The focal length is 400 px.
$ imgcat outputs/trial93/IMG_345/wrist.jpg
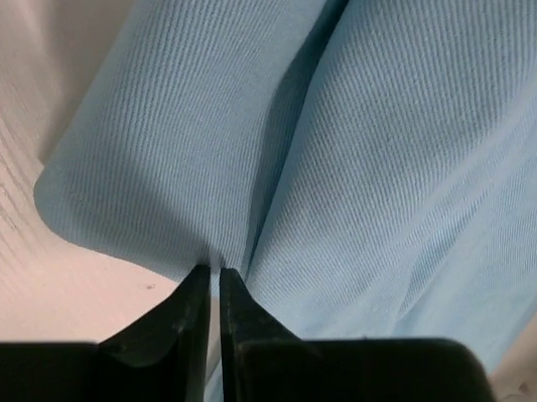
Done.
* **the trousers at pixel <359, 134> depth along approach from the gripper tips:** 0.017 m
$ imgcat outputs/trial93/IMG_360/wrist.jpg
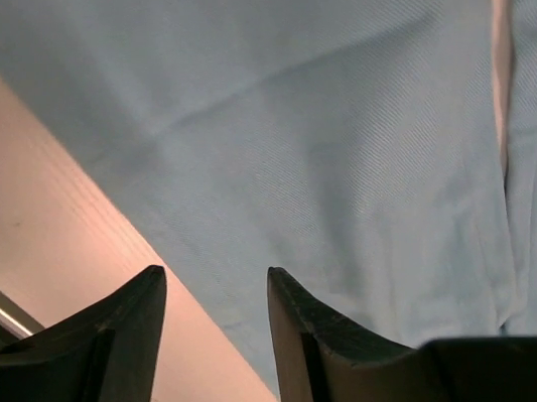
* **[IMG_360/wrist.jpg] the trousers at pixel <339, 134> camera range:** 0.209 m
